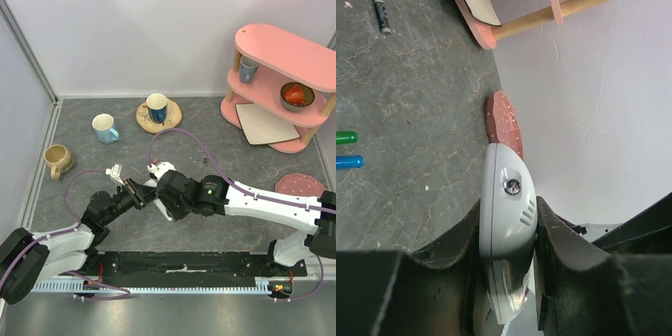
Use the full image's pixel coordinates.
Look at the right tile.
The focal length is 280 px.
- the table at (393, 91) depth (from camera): 31cm
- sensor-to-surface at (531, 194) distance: 9cm
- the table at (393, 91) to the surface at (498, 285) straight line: 28cm
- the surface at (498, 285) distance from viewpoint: 9cm
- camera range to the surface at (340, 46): 25cm
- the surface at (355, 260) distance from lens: 3cm
